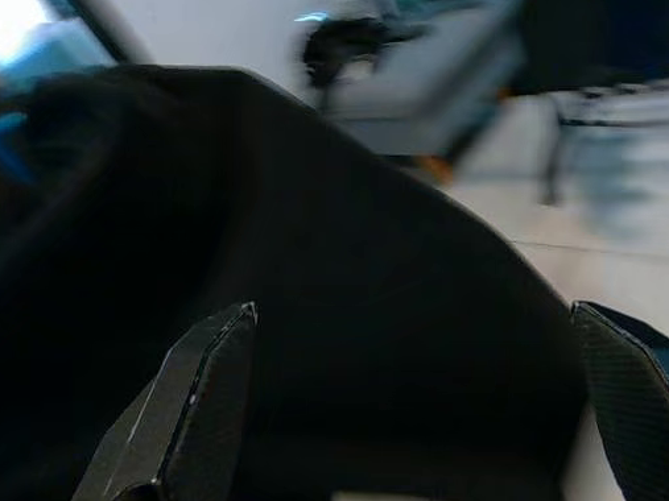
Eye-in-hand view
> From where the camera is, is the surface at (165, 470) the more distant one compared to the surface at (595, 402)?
no
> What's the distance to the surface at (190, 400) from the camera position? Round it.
8cm
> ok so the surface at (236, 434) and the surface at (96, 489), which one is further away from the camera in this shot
the surface at (236, 434)
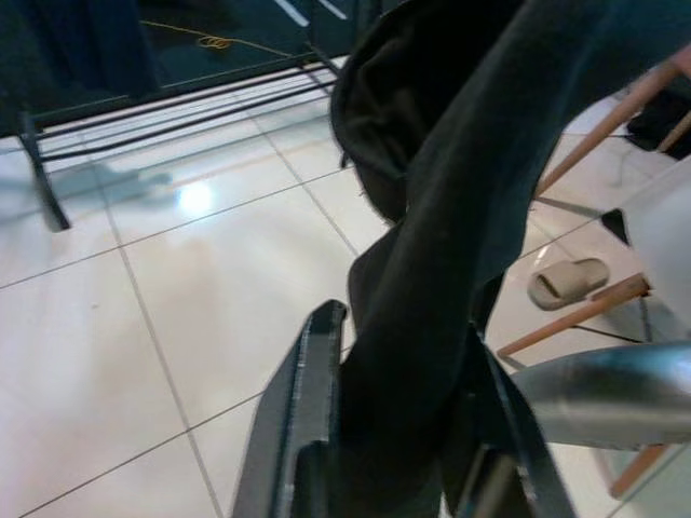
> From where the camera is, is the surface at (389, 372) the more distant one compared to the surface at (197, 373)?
no
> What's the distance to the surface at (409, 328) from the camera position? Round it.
7cm
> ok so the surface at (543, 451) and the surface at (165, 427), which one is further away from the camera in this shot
the surface at (165, 427)
